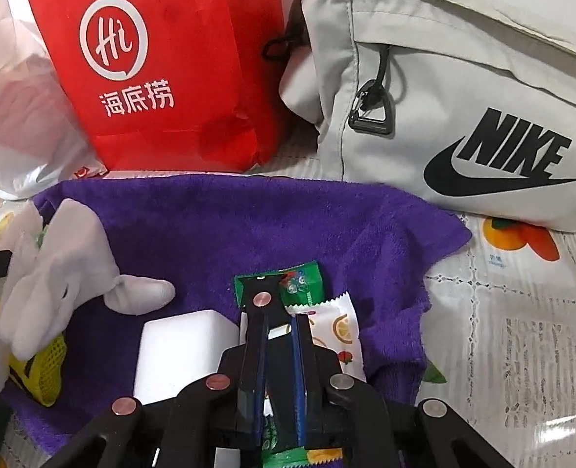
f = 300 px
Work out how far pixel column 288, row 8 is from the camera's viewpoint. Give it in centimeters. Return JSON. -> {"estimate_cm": 24.0}
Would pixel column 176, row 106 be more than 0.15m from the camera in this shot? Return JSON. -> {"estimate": true}
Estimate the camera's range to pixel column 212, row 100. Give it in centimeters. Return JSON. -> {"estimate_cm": 22.4}
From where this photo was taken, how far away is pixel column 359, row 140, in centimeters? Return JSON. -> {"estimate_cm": 20.7}
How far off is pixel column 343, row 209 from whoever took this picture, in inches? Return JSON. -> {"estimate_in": 7.8}
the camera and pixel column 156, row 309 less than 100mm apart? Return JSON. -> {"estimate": false}
